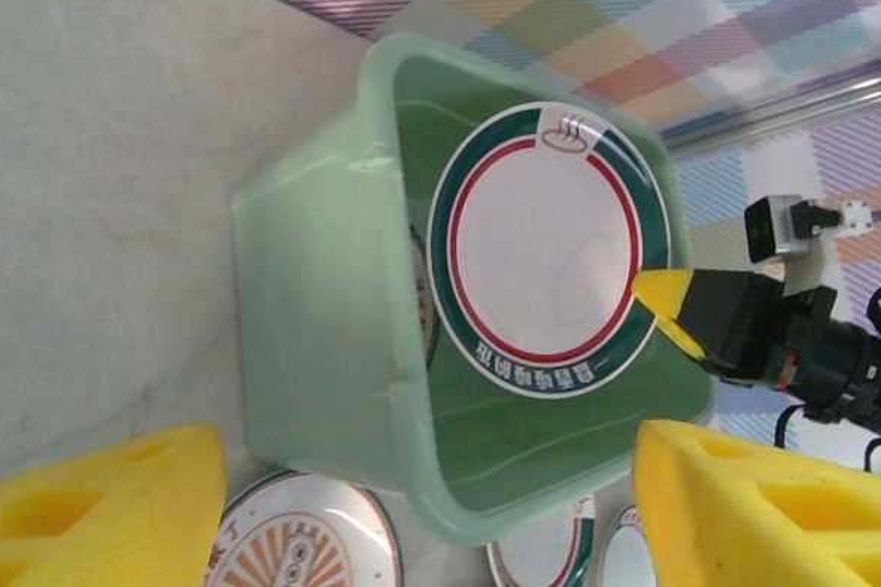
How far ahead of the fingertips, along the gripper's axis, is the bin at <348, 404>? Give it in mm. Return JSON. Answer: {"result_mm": 161}
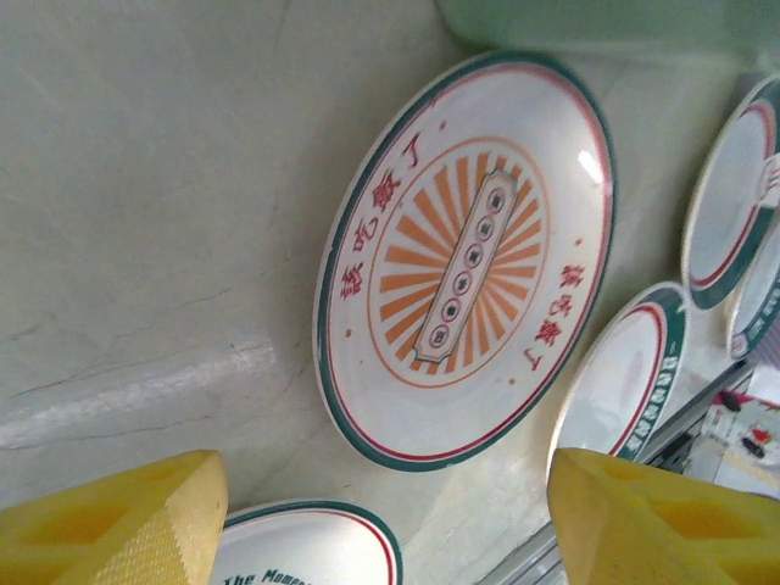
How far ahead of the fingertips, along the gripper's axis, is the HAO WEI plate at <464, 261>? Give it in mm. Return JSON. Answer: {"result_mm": 125}
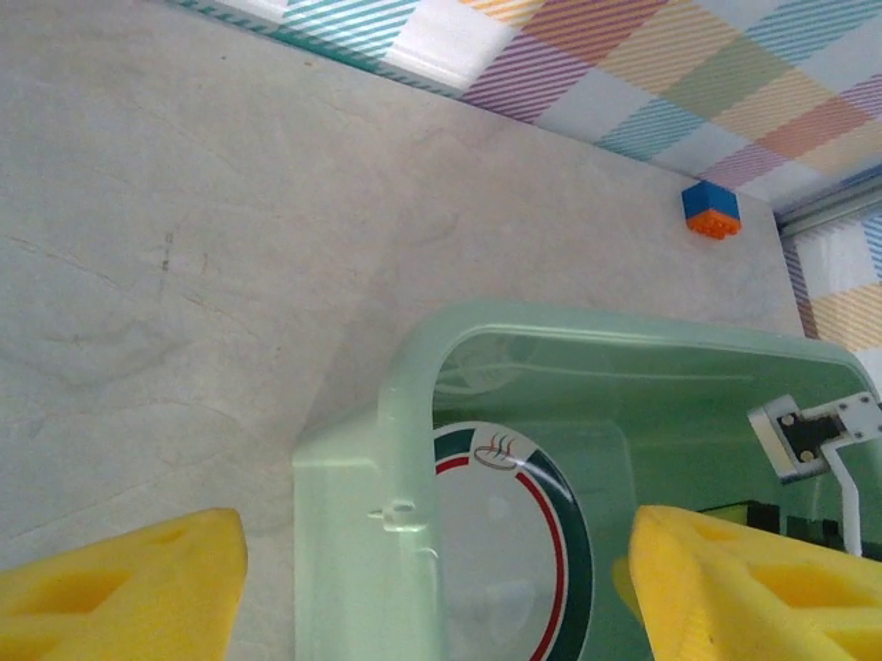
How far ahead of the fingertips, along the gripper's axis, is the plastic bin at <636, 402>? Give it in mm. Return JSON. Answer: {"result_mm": 269}
